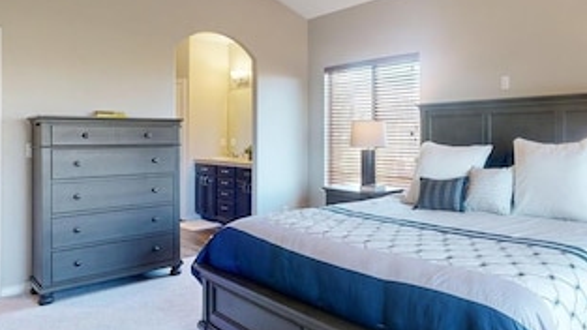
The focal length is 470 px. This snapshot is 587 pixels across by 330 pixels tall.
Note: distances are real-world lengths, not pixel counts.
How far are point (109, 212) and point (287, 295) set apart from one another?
7.48ft

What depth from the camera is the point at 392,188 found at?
14.2 ft

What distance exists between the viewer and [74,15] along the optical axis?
4215 millimetres

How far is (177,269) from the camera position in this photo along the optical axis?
448 centimetres

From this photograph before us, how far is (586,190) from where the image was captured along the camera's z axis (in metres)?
2.44

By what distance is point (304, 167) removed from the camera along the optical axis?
5.60m

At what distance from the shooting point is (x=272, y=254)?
242cm

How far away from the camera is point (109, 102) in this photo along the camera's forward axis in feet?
14.5

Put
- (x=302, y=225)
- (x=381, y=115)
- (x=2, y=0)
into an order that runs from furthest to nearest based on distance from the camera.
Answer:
(x=381, y=115) > (x=2, y=0) > (x=302, y=225)

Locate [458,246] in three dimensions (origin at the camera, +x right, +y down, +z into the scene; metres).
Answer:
(0.74, 0.36, 2.03)

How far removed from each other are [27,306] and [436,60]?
371 centimetres

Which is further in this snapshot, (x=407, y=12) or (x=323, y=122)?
(x=323, y=122)

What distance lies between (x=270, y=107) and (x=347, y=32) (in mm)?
1175

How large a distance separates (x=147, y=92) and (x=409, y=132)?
2.46 meters

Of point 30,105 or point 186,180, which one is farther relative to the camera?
point 186,180

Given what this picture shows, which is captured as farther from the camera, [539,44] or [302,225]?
[539,44]

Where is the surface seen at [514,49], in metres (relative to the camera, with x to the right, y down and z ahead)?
(1.77, -0.92, 3.46)

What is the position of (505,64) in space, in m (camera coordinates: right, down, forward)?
(1.72, -0.81, 3.53)

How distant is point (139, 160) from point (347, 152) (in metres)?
2.13

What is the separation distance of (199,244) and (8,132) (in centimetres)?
215

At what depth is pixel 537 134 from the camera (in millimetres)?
3212

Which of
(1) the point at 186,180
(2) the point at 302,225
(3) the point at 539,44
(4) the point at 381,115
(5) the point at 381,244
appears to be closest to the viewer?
(5) the point at 381,244

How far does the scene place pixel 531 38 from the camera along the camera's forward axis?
3338mm
